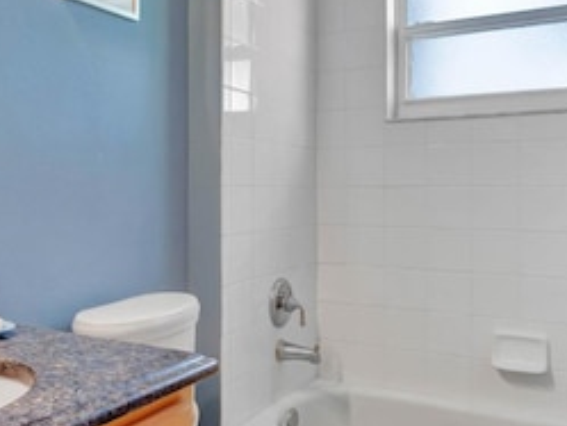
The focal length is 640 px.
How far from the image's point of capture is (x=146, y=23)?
67.2 inches

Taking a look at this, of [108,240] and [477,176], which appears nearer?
[108,240]

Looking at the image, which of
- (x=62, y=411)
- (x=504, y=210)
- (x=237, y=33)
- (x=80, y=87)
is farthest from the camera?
(x=504, y=210)

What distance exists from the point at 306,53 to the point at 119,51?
1.08m

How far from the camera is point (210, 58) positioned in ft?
6.09

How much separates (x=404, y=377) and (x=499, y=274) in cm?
52

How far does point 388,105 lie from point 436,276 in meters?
0.66

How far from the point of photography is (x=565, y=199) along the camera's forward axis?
2.30 meters

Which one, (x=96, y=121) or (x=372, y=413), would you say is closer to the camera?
(x=96, y=121)

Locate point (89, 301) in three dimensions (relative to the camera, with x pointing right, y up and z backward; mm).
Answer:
(-480, -217, -1512)

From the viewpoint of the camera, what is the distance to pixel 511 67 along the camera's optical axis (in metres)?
2.42

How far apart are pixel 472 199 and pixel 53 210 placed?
1.56 meters

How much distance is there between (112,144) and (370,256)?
1289 millimetres

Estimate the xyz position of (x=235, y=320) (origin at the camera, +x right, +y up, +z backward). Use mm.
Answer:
(-162, -330, -1988)

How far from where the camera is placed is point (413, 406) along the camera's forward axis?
2443 mm

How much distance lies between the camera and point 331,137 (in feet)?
8.54

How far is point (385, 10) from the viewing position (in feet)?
8.26

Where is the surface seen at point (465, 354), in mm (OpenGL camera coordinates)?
(627, -504, -2441)

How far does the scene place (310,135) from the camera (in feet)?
8.45

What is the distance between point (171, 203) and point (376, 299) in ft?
3.45

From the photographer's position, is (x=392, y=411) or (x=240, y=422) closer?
(x=240, y=422)

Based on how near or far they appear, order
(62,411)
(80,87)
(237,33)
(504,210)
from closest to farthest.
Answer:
(62,411) < (80,87) < (237,33) < (504,210)

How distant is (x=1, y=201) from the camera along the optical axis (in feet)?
4.15
